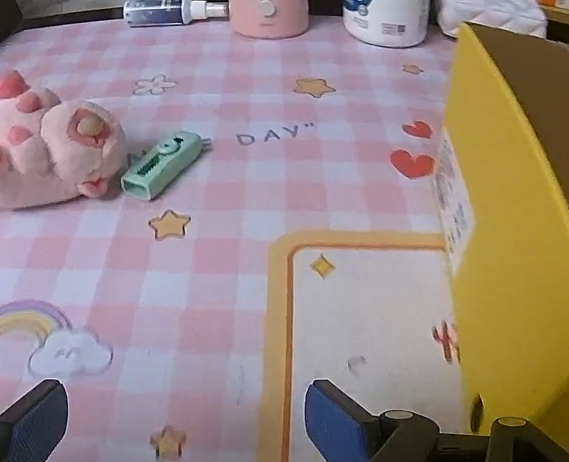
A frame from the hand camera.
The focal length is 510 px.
Please report the distance between the lens and the yellow box at pixel (522, 256). -> Around 18.7 centimetres.
I'd like to know which is nearer the camera: pixel (522, 65) or pixel (247, 126). -> Pixel (522, 65).
Next, the distance between the yellow box at pixel (522, 256) and pixel (171, 103). -> Around 32.4 centimetres.
Please tell me the depth of pixel (171, 103) as seen from the camera. -> Around 42.5 centimetres.
Guess how far pixel (53, 296) is from the lens. -> Around 27.4 centimetres.
